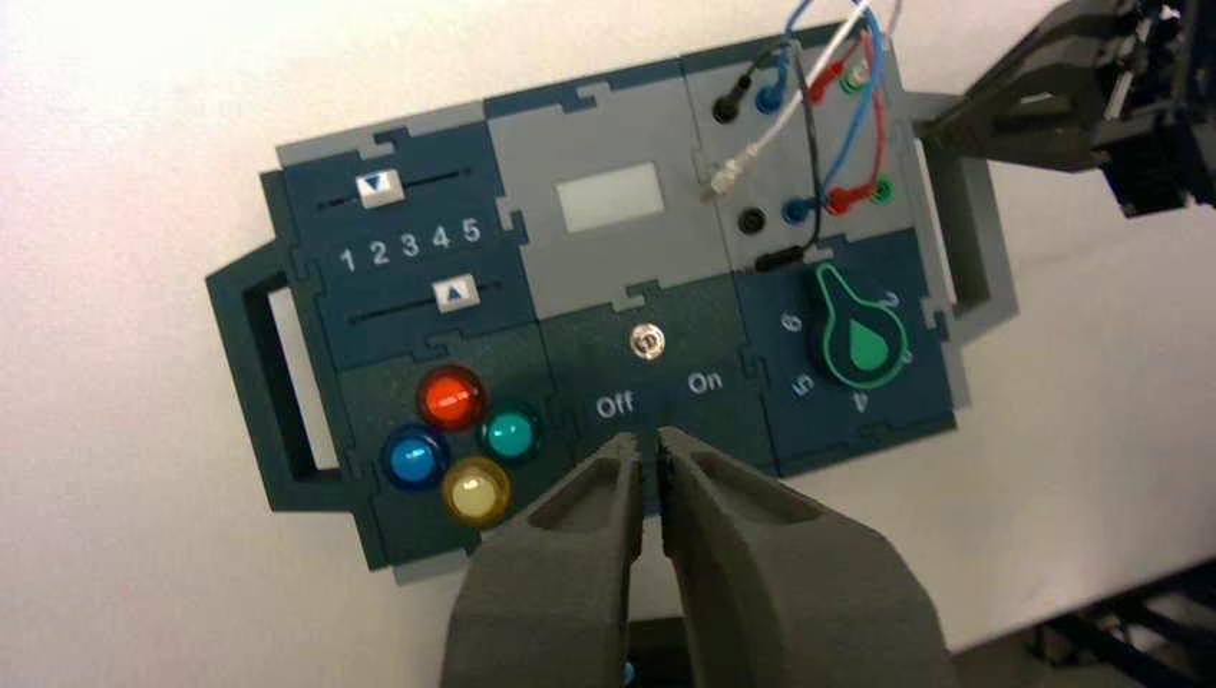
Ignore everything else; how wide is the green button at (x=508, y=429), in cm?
approx. 2.3 cm

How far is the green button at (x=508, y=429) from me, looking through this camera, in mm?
approx. 293 mm

